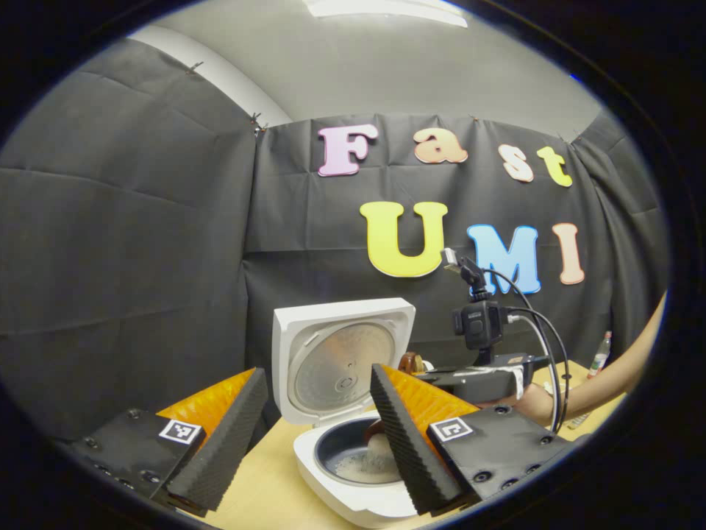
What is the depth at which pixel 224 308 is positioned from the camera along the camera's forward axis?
80.5 cm

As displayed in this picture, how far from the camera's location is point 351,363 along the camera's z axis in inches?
13.88

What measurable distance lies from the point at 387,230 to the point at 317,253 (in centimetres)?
30.5

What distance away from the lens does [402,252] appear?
0.932m

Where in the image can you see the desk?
(270, 486)

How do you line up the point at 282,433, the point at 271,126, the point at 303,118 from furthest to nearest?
1. the point at 303,118
2. the point at 271,126
3. the point at 282,433

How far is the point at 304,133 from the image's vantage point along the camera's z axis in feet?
3.445

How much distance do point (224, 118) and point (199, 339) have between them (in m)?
1.112

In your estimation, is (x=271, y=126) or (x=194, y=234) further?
(x=271, y=126)

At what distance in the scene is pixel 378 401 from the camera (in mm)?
122

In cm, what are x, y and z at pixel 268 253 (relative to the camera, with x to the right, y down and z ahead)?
(-36.6, -5.7, 96.5)

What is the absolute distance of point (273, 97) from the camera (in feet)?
6.276

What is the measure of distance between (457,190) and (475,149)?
315mm

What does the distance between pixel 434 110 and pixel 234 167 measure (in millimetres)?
2341

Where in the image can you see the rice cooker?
(351, 471)

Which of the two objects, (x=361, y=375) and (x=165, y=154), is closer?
(x=361, y=375)

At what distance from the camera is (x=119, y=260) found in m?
0.386

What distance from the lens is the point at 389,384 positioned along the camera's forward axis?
0.390ft

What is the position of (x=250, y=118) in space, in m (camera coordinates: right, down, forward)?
(-0.533, -0.956, 0.988)
